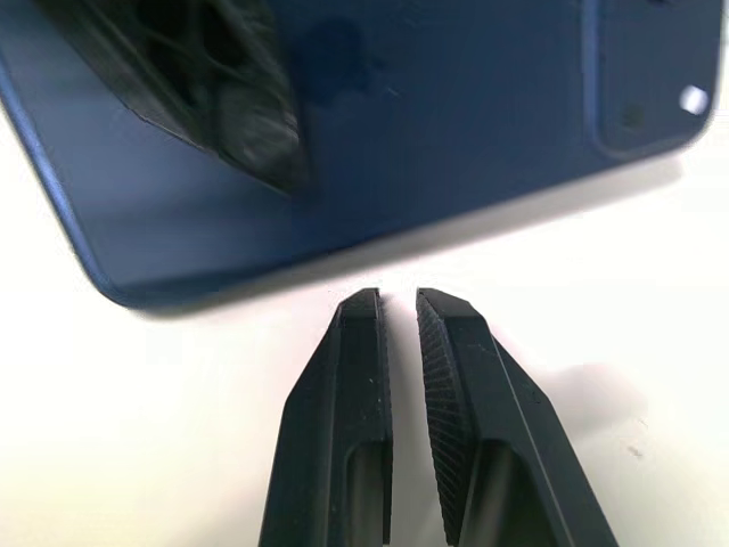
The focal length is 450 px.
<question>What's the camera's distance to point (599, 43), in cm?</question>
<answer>10.1</answer>
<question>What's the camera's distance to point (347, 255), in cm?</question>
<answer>10.0</answer>
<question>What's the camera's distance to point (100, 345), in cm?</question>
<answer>8.8</answer>
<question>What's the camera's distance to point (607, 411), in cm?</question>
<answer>10.9</answer>
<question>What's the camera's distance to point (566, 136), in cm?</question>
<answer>10.3</answer>
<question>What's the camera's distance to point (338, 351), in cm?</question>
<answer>7.2</answer>
